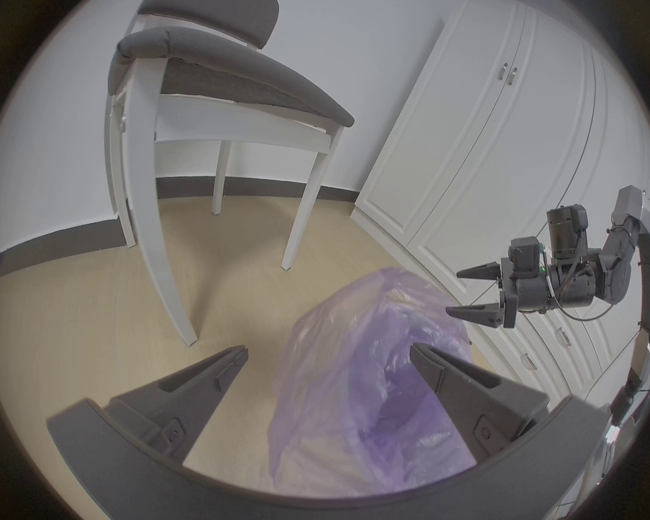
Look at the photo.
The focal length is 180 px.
Operator: How far away from the viewer does the spot at pixel (413,243) sit?
A) 78.1 cm
B) 35.7 cm
Robot: A
Operator: How far away from the viewer does the spot at pixel (281,376) sit?
A) 31.0 cm
B) 14.1 cm
Robot: A
Operator: How far away from the viewer does the spot at pixel (232,209) sit?
A) 129.8 cm
B) 251.5 cm
C) 67.0 cm
Robot: C
